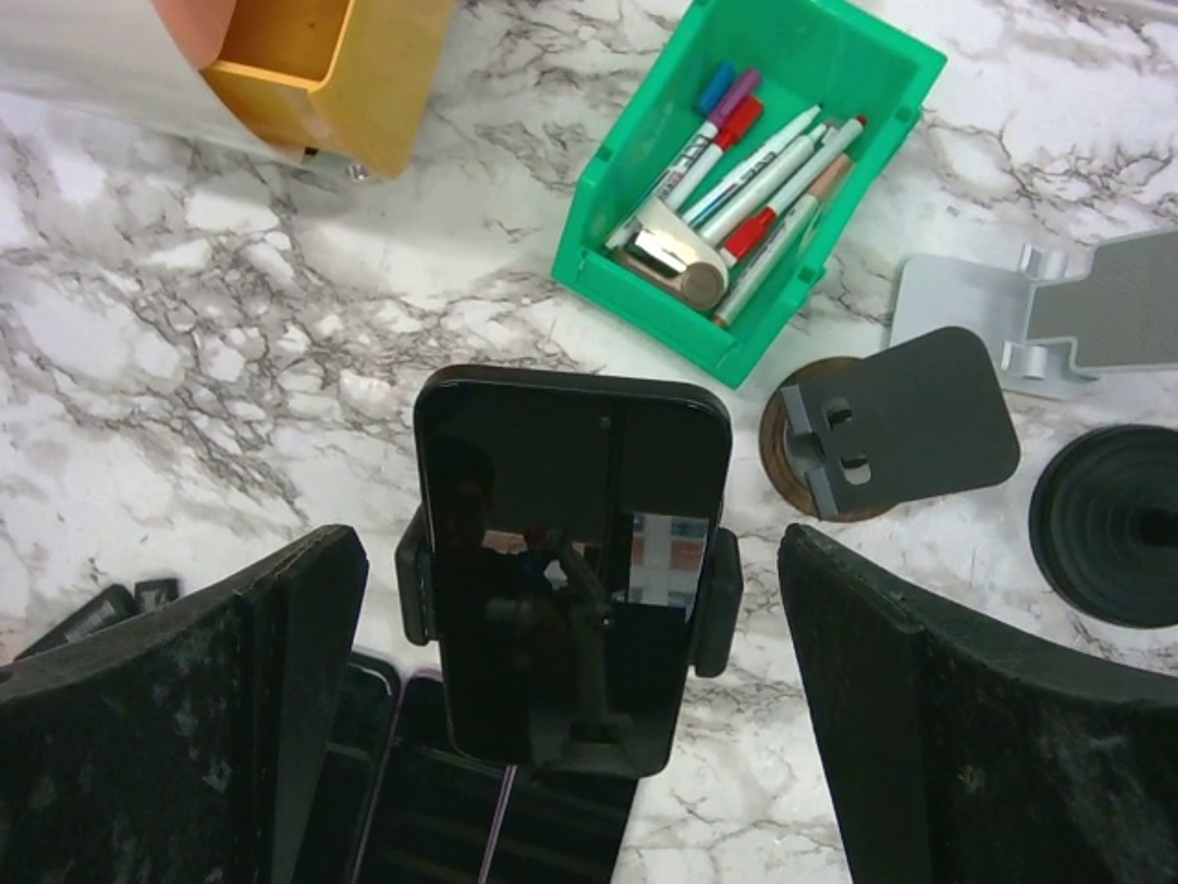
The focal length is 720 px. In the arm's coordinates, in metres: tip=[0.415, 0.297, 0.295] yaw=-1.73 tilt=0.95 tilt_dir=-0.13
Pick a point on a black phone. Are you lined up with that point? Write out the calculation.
Black phone: at (575, 487)
Where the gripper would land, going straight down: (576, 537)
Error right in the picture: about 0.000 m
Error up in the picture: about 0.012 m
Picture right, in the arm's axes = (cos(yaw), sin(yaw)) = (cos(-1.73), sin(-1.73)) = (-0.159, -0.987)
Picture up, in the arm's axes = (-sin(yaw), cos(yaw)) = (0.987, -0.159)
Move = error right * picture right + error up * picture up = 0.000 * (-0.159, -0.987) + 0.012 * (0.987, -0.159) = (0.012, -0.002) m
Goal = tip + move = (0.415, 0.297) + (0.012, -0.002) = (0.427, 0.295) m
Distance to move = sqrt(0.012^2 + (-0.002)^2) = 0.012 m
Lined up (within 0.02 m)? 0.012 < 0.02, so yes
